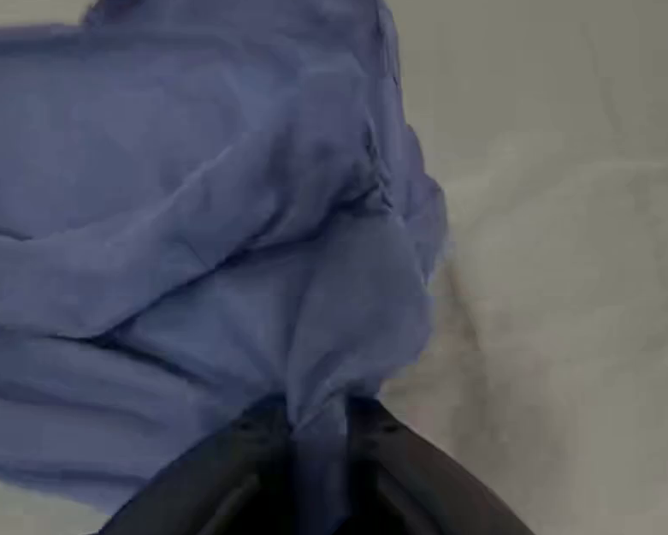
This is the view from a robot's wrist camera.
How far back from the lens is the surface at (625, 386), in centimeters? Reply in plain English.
The surface at (625, 386) lies at roughly 17.1 cm from the camera.
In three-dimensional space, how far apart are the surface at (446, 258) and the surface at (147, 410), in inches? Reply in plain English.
The surface at (147, 410) lies at a distance from the surface at (446, 258) of about 5.2 in.
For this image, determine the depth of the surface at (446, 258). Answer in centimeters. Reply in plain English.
The surface at (446, 258) has a depth from the camera of 20.5 cm.
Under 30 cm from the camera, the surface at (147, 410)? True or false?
True
